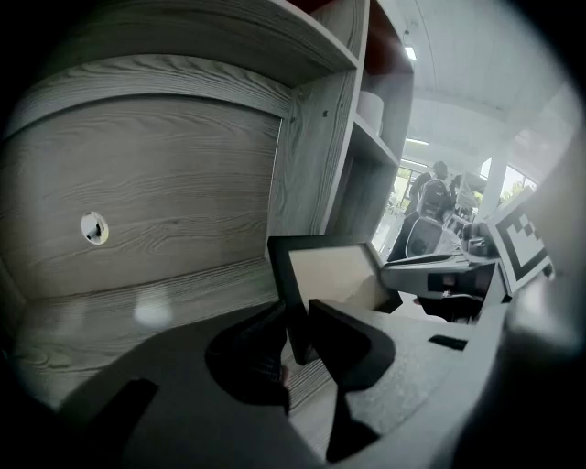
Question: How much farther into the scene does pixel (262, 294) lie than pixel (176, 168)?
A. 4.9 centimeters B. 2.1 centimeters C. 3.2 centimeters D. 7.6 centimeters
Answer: D.

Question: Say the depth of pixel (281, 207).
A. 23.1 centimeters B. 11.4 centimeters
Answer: A.

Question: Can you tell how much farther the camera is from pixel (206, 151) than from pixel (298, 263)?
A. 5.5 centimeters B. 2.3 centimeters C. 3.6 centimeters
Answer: C.

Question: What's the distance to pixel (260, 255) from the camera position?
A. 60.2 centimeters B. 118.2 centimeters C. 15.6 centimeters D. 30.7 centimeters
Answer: D.

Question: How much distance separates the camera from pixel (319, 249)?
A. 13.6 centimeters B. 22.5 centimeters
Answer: A.

